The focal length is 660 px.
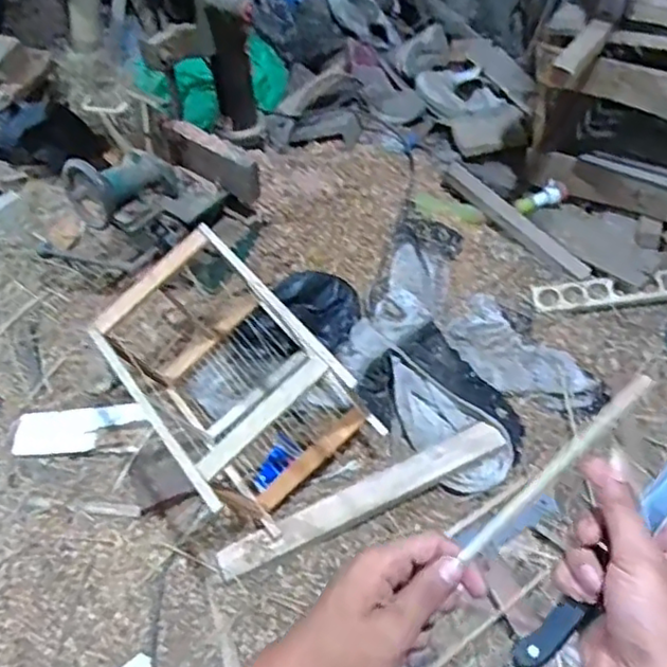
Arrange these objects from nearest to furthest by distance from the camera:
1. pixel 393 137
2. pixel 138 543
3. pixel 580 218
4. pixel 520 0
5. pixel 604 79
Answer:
pixel 138 543
pixel 604 79
pixel 580 218
pixel 393 137
pixel 520 0

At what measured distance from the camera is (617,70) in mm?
1089

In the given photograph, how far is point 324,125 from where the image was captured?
58.37 inches

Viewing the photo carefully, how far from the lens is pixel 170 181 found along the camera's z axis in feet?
3.81

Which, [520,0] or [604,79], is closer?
[604,79]

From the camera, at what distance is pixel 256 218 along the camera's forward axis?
1.21 meters

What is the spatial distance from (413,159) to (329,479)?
73.4cm

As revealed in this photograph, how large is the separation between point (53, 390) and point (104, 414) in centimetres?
12.2

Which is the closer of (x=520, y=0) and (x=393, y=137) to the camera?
(x=393, y=137)

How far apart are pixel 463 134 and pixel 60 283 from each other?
3.068 ft

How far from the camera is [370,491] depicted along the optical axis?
39.36 inches

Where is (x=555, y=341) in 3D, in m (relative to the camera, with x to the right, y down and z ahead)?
(0.399, 0.014, 1.191)

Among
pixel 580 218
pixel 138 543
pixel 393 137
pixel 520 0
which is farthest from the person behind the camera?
pixel 520 0

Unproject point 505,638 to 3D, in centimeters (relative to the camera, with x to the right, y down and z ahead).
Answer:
(23.0, 40.8, 88.4)

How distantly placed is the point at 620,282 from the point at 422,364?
458 mm

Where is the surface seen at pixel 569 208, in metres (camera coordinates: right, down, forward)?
(0.482, -0.257, 1.354)

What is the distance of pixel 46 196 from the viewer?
1.48m

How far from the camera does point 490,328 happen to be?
1.17 meters

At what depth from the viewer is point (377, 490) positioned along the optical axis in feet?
3.28

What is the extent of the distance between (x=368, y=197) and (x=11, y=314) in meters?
0.73

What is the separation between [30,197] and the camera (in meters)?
1.47

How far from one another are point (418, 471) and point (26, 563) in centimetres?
59.7
